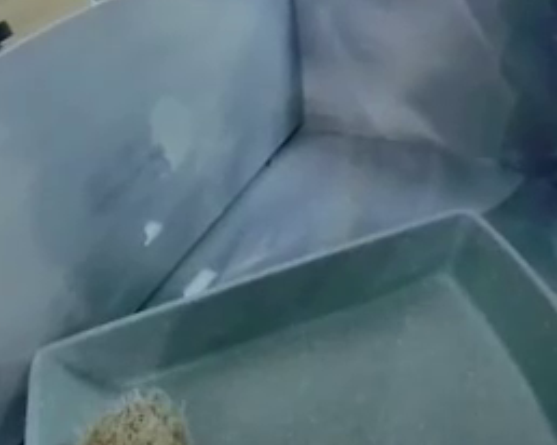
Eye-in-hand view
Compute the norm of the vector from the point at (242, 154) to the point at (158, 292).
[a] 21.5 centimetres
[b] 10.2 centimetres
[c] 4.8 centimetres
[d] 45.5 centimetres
[b] 10.2 centimetres
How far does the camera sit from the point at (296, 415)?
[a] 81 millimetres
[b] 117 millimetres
[b] 117 millimetres
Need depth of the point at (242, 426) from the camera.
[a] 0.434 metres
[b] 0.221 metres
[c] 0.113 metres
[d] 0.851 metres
[c] 0.113 metres
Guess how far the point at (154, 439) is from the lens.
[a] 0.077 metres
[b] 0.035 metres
[a] 0.077 metres
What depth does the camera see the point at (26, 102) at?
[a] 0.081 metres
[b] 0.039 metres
[a] 0.081 metres
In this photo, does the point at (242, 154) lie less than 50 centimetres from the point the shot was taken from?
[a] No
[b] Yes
[b] Yes
